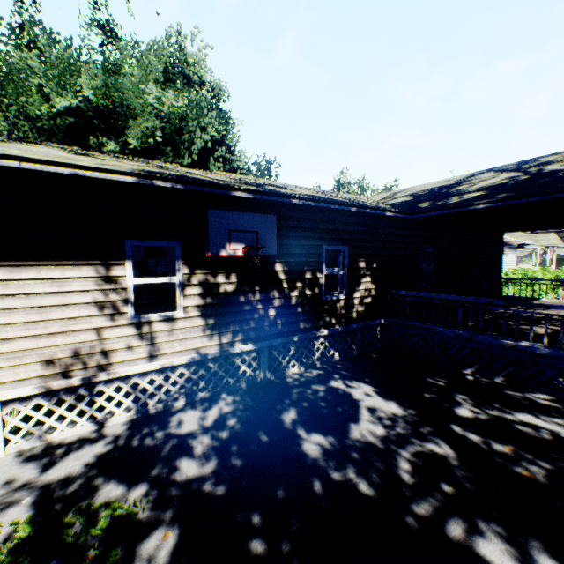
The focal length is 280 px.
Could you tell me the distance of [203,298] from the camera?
6293 millimetres

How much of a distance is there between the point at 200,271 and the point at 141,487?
3854 mm

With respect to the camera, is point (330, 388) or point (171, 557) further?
point (330, 388)

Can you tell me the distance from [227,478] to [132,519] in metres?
1.22

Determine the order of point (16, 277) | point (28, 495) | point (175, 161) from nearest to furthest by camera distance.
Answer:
point (28, 495), point (16, 277), point (175, 161)

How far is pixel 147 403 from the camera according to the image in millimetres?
6289

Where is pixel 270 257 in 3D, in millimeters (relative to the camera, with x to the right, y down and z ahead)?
(-282, -620, 7219)

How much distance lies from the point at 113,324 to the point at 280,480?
4003 mm

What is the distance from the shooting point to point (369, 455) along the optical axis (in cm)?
454

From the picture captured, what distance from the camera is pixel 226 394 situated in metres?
6.66

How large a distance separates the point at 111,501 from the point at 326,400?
165 inches

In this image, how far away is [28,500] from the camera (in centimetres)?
373

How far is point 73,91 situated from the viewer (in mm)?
19844

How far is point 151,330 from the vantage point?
5.73 metres

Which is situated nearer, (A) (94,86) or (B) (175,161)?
(A) (94,86)

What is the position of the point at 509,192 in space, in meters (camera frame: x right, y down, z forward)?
(5.49, -2.15, 6.79)

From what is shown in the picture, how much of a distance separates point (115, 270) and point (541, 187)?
363 inches

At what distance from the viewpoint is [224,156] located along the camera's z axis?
1051 inches

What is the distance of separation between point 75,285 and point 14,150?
2199 mm

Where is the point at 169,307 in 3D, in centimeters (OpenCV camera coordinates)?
(-522, 121, 1311)

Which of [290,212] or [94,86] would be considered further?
[94,86]

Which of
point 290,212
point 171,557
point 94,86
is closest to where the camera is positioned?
point 171,557

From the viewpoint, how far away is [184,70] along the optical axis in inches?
1259
